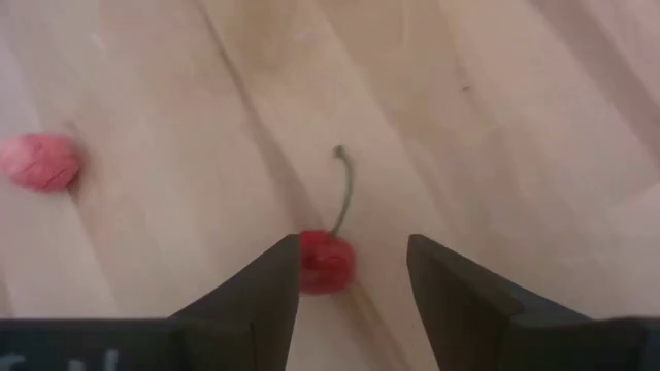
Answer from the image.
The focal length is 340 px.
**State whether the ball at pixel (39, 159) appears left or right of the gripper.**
left

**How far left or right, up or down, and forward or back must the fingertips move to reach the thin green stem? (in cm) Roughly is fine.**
left: 1 cm; up: 2 cm; forward: 4 cm

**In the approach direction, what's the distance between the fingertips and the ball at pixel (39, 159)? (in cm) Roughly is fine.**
4 cm

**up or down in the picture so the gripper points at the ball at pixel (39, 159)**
up

